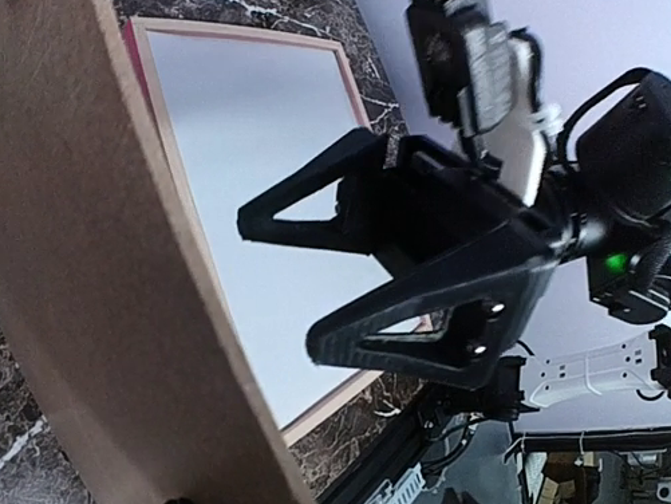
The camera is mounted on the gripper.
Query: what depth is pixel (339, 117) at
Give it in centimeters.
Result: I'd say 60 cm.
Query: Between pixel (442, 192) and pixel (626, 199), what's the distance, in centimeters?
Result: Estimated: 10 cm.
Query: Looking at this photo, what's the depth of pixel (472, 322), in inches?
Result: 7 in.
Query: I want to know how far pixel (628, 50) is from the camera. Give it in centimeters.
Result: Approximately 57 cm.
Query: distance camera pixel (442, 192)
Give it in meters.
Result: 0.19 m from the camera.
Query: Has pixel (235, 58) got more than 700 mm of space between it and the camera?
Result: no
